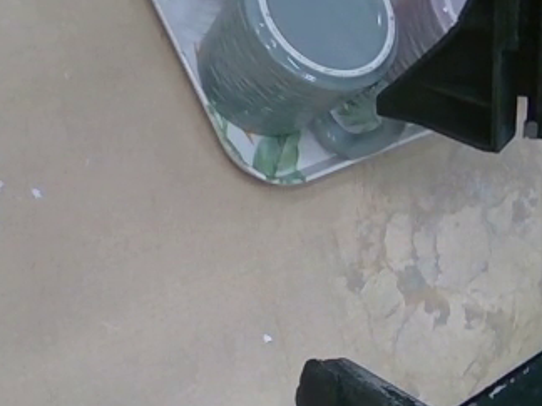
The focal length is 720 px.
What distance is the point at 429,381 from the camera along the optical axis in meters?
0.495

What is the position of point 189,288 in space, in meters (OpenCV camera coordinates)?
(-0.050, 0.051, 0.429)

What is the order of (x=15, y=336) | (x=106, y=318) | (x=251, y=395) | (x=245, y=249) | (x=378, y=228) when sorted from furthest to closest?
(x=378, y=228), (x=245, y=249), (x=251, y=395), (x=106, y=318), (x=15, y=336)

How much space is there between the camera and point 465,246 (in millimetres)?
552

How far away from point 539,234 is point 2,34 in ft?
1.381

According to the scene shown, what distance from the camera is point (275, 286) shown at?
459mm

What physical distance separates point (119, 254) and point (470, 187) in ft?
0.939

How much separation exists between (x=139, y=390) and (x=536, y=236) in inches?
13.54

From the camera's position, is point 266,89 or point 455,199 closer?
point 266,89

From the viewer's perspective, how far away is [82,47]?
1.465 feet

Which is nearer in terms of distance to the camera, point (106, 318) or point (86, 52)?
point (106, 318)

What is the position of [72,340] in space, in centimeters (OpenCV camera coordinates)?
(-10.9, 7.6, 38.2)

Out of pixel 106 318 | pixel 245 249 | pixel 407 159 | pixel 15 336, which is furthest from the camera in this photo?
pixel 407 159

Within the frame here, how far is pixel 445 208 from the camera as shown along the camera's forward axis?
1.816 ft

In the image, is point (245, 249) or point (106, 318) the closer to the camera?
point (106, 318)

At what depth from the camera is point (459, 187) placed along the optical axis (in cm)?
56.7

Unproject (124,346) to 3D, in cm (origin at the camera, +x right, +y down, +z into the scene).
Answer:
(-8.3, 8.1, 39.6)

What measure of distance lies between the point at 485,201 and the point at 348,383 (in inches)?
18.22

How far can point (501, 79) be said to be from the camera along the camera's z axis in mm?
359

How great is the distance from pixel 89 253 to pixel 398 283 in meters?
0.218

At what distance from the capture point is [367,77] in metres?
0.429

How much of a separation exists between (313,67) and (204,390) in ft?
0.631

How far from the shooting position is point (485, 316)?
1.765 feet
